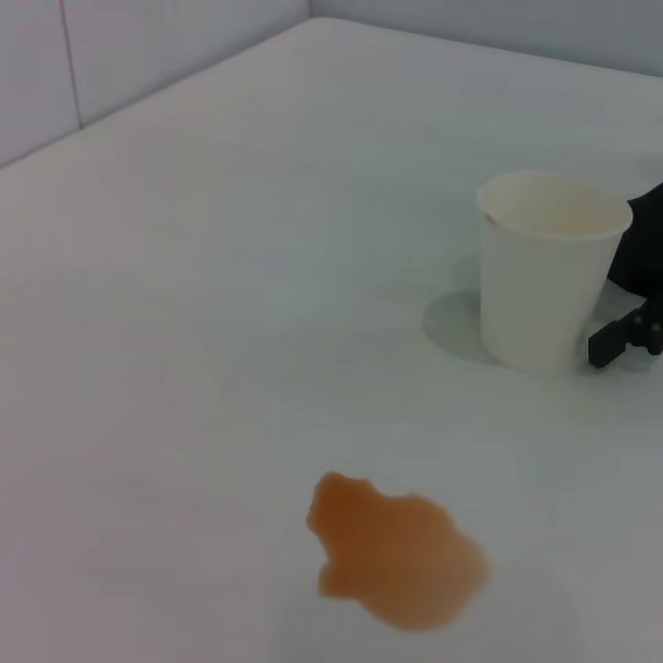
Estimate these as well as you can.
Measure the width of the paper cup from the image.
6.1 centimeters
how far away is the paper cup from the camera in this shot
38.4 centimeters
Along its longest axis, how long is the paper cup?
9.6 centimeters
